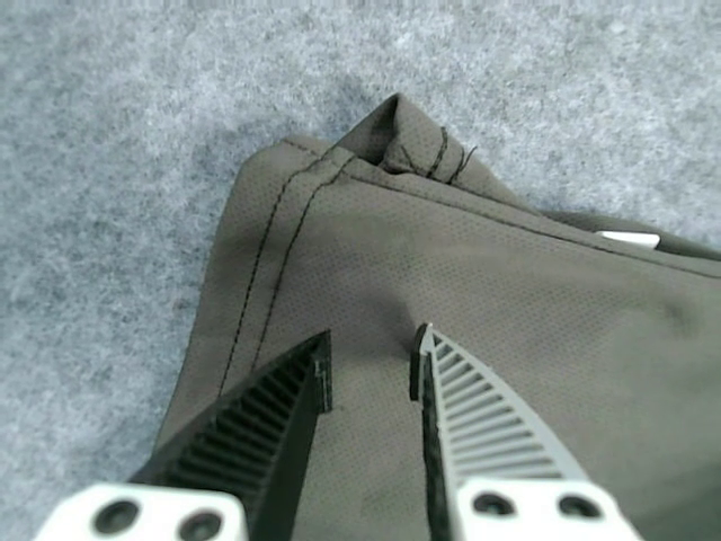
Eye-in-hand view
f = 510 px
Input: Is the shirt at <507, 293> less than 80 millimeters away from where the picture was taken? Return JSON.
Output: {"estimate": false}
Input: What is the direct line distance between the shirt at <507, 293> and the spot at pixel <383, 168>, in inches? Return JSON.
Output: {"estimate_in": 1.9}
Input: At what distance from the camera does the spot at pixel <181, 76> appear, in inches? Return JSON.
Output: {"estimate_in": 5.4}
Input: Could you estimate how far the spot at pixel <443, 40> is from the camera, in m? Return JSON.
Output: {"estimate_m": 0.144}
